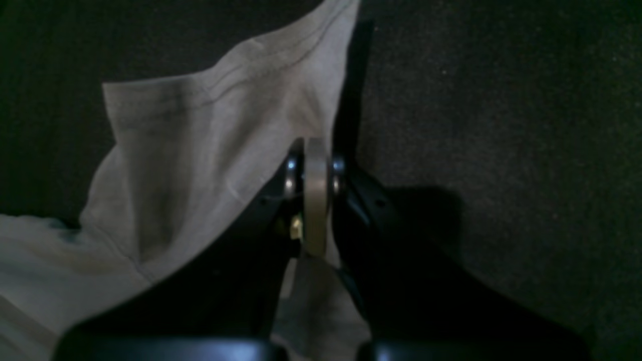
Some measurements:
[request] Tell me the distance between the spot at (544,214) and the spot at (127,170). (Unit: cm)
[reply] 19.6 centimetres
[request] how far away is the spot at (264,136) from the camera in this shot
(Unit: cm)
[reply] 13.3 centimetres
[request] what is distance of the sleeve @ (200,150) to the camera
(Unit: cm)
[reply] 14.3 centimetres
